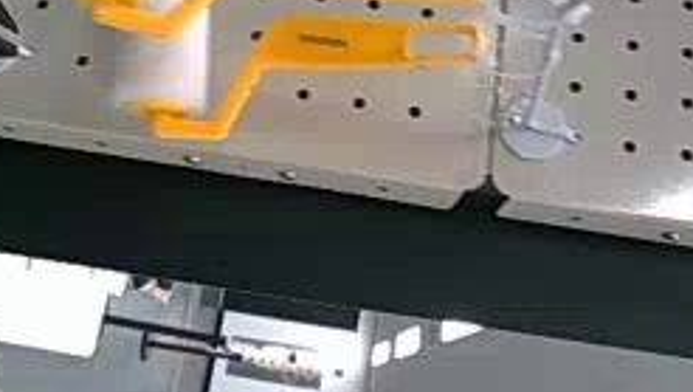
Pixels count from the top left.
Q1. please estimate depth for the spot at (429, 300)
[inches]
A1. 12.8 inches.

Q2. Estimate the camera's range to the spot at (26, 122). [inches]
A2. 11.8 inches.

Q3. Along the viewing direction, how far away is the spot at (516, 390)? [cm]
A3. 358.5 centimetres.

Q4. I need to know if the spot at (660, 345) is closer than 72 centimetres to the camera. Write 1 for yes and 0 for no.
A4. 1

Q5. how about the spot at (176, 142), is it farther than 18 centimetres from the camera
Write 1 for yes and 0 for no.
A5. 1

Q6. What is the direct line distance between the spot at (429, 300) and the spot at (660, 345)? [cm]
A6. 12.3 centimetres.

